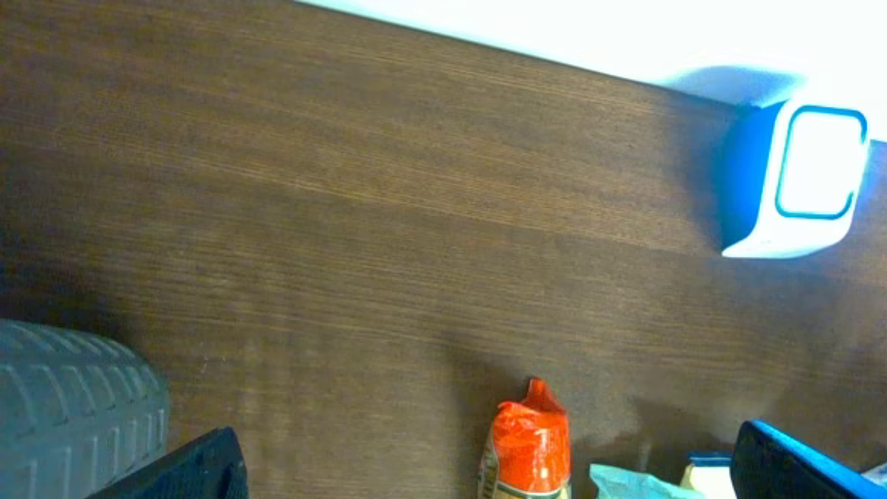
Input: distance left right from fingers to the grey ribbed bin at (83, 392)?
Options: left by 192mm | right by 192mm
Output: left by 192mm
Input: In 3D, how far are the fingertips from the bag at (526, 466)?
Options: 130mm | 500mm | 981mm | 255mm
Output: 255mm
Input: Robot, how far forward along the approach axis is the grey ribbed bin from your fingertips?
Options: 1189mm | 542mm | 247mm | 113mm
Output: 113mm
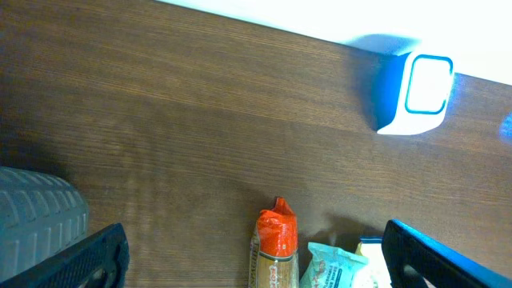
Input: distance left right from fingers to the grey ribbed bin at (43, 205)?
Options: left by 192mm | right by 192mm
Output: left by 192mm
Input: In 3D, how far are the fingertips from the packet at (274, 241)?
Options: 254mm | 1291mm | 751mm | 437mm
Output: 254mm
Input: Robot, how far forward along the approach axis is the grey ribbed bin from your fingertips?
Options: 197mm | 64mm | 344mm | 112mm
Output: 112mm
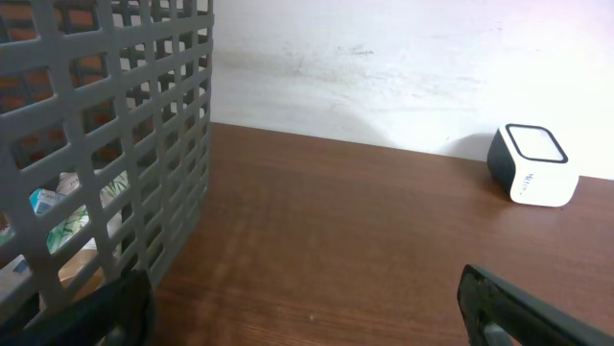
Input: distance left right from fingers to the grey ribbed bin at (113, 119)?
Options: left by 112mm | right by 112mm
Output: left by 112mm
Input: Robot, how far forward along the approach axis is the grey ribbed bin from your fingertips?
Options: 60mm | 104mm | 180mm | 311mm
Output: 104mm
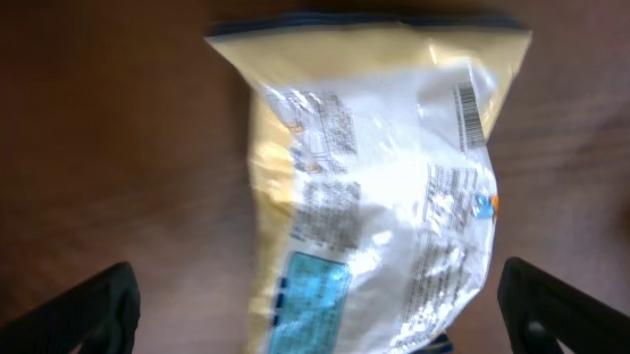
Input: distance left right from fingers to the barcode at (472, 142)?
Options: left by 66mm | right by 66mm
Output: right by 66mm
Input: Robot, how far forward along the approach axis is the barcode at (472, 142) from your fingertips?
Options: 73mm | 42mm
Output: 73mm
